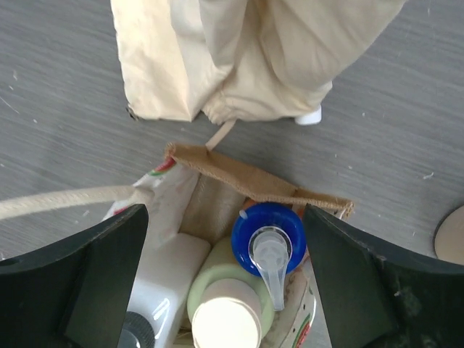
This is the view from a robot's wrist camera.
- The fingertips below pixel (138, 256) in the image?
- No
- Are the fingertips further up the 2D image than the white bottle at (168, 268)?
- Yes
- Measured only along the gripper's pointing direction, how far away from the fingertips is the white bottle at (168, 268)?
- 0.5 cm
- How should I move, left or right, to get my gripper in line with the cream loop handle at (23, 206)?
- Left
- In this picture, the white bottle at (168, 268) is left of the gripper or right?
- Left
